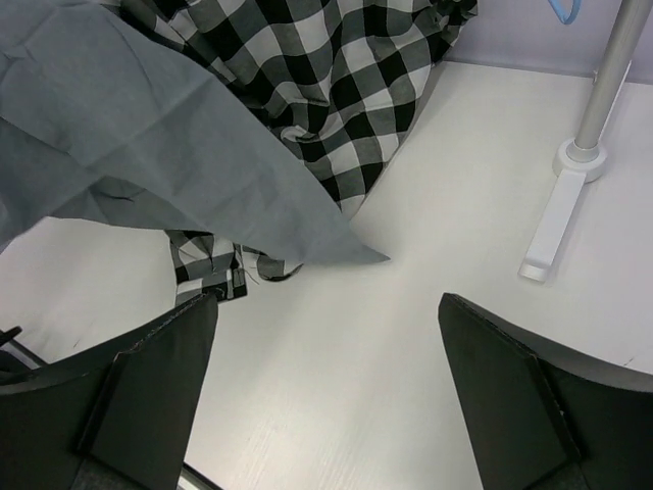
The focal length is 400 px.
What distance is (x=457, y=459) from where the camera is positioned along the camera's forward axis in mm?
401

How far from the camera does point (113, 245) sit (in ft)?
2.135

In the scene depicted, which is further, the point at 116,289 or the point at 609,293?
the point at 116,289

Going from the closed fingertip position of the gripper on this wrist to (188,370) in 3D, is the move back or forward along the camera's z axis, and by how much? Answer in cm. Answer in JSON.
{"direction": "back", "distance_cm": 2.8}

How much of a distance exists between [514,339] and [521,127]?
0.560 m

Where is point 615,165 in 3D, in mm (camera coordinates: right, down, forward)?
(365, -107, 506)

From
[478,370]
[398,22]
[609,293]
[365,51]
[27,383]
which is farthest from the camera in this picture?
[365,51]

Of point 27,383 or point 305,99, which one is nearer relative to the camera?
point 27,383

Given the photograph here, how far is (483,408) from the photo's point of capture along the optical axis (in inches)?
4.26

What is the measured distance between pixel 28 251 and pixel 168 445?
767 millimetres

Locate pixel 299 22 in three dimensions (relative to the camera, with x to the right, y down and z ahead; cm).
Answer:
(-3.7, -27.1, 47.5)

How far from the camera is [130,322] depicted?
22.57 inches

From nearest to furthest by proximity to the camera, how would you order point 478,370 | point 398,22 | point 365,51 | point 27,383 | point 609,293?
point 27,383, point 478,370, point 609,293, point 398,22, point 365,51

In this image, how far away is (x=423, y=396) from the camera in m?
0.436

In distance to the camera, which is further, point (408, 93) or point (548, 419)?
point (408, 93)

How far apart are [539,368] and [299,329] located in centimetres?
44.1

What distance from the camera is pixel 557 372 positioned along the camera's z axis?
0.075 meters

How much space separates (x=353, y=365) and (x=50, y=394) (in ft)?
1.402

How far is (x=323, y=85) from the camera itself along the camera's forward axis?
0.539 m

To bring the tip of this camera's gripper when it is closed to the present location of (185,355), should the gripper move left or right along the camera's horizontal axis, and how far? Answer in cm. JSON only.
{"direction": "left", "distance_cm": 4.2}

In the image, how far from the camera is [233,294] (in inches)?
21.69

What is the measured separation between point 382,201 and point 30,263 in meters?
0.608

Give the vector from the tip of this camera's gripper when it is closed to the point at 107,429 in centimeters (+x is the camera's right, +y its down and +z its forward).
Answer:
(-4.2, 1.6, -7.1)

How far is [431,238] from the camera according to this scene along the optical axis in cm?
52.1

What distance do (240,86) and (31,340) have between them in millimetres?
496

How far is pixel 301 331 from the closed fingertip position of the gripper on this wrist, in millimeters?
366

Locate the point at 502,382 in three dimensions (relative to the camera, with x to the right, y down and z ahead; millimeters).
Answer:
(41, 32, 95)
